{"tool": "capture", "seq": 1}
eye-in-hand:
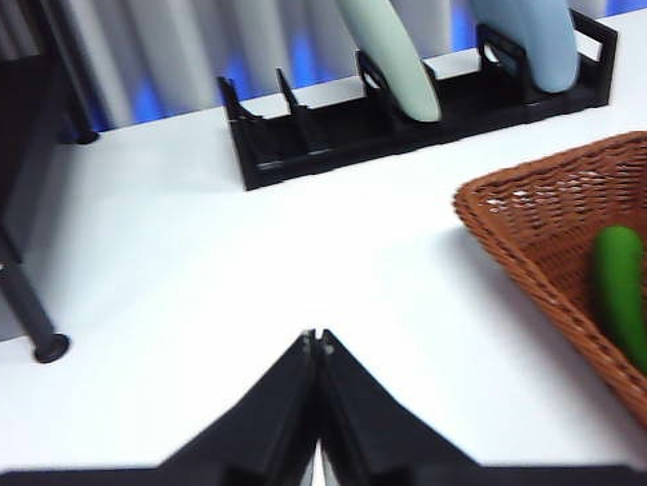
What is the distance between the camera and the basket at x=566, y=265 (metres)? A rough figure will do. 0.46 meters
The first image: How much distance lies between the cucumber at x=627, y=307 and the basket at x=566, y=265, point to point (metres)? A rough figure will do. 0.08 meters
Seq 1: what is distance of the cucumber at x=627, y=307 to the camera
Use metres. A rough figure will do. 0.39 meters
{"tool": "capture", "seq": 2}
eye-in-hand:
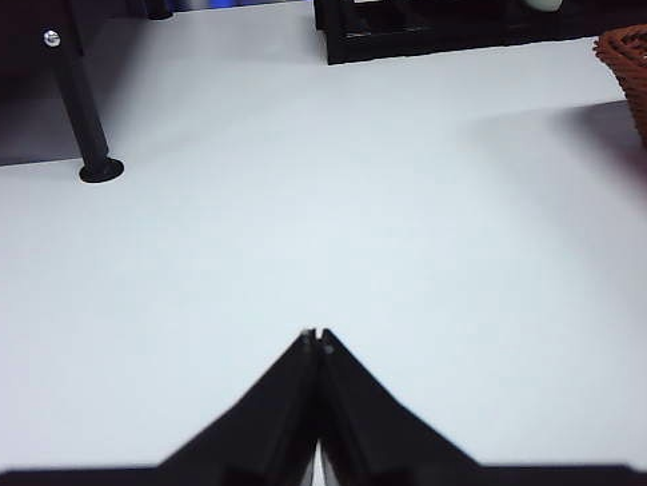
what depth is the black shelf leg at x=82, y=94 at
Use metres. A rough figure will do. 0.36 meters
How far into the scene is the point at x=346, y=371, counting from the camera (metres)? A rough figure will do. 0.11 meters
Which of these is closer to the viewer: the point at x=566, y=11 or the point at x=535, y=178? the point at x=535, y=178
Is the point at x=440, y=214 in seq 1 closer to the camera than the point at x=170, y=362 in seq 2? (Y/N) N
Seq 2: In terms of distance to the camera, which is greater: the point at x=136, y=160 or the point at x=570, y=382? the point at x=136, y=160
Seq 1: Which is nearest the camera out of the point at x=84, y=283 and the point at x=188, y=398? the point at x=188, y=398
